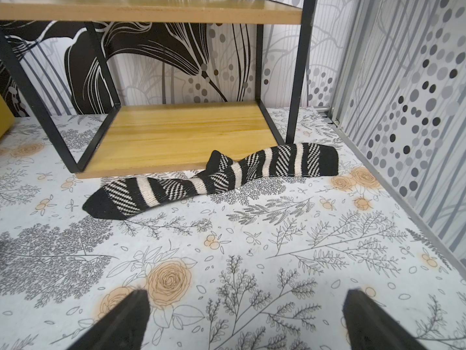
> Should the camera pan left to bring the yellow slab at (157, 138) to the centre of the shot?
yes
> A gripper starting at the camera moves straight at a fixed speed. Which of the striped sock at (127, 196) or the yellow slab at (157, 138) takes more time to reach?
the yellow slab
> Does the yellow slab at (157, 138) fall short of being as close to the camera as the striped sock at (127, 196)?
yes
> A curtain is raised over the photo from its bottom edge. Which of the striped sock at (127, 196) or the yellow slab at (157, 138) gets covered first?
the striped sock
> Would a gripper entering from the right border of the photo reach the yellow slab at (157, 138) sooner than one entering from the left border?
no
